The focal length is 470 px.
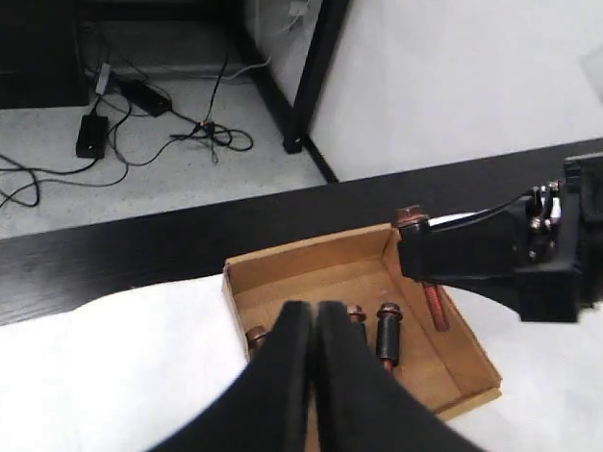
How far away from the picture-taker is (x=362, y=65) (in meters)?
1.193

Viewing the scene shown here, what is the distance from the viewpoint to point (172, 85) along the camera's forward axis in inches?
66.52

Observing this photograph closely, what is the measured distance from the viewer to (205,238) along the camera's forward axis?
0.407 meters

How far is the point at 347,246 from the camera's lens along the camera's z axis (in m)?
0.403

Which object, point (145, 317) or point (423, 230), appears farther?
point (145, 317)

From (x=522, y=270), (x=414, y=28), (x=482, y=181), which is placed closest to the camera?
(x=522, y=270)

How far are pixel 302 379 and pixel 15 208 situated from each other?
4.549ft

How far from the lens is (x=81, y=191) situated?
4.342 ft

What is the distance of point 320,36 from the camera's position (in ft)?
4.093

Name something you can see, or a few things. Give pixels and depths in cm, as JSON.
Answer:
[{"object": "power brick", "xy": [91, 137], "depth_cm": 142.6}]

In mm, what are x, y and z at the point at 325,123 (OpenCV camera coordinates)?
(73, -313, 1434)

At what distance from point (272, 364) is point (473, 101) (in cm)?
91.9

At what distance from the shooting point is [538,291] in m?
0.180

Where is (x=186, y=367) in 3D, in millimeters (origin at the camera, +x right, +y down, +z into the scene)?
(-79, 97, 332)

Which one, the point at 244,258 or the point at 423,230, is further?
the point at 244,258

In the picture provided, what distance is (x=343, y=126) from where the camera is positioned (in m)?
1.342

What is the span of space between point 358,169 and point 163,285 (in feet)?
3.327

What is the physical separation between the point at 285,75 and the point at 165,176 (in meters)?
0.509
